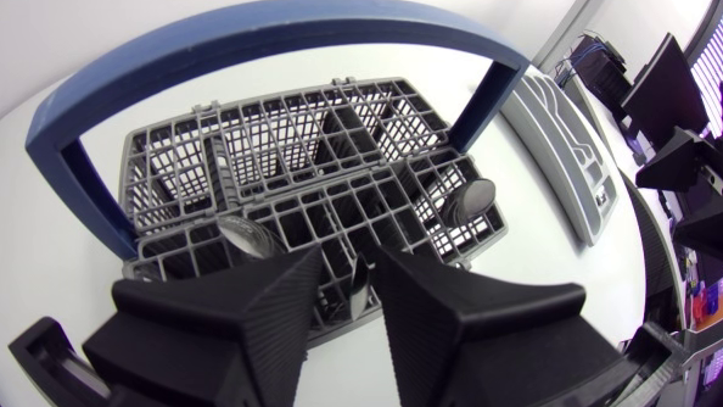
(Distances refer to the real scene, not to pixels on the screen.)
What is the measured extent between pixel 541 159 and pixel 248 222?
0.47 m

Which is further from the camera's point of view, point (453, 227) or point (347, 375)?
point (347, 375)

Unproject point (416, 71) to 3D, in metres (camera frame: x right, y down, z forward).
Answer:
(0.099, -0.228, 0.434)

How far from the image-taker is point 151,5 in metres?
0.26

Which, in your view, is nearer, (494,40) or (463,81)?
(494,40)

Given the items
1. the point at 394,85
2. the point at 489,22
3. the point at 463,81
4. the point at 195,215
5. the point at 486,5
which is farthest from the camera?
the point at 489,22

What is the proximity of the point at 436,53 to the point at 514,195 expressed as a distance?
330 millimetres

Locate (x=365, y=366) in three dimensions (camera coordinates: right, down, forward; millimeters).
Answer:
(5, 145, 216)

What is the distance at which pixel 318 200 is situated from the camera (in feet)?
0.46

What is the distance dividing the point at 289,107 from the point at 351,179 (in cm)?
6.7

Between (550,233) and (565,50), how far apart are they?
2.255 ft

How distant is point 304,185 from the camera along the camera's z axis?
14.2 centimetres

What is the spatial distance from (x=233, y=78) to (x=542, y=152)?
1.649 ft

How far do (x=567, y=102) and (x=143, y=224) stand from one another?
31.13 inches

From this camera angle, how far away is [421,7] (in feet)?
0.23

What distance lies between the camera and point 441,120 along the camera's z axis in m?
0.20

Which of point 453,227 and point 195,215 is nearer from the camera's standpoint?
point 195,215

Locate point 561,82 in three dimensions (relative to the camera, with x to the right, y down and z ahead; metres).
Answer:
(1.019, -0.576, 1.017)

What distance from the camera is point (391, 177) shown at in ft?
0.52

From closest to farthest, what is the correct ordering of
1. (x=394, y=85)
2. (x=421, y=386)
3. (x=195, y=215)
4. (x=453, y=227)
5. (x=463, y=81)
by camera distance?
(x=421, y=386)
(x=195, y=215)
(x=453, y=227)
(x=394, y=85)
(x=463, y=81)

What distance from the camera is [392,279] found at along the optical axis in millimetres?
86

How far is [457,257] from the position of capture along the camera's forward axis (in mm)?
150

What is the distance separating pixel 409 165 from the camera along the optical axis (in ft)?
0.55
